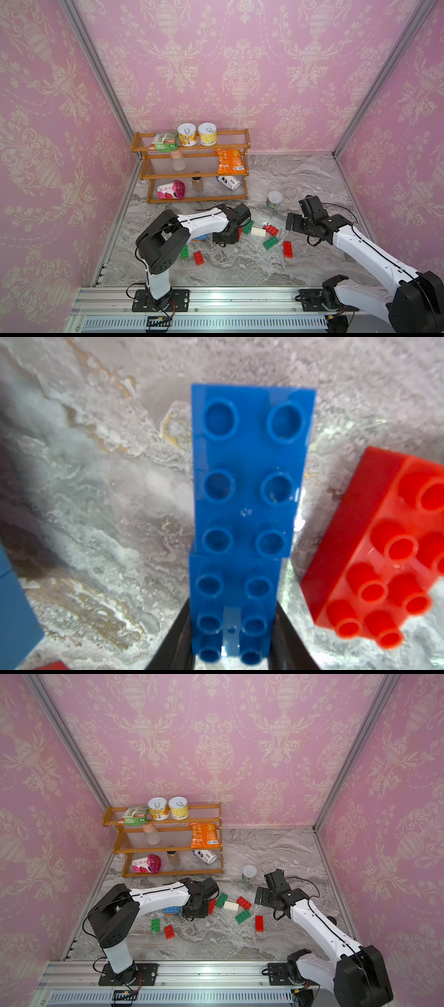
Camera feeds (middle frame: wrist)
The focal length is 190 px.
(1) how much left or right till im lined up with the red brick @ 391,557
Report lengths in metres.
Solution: 0.048 m to the right
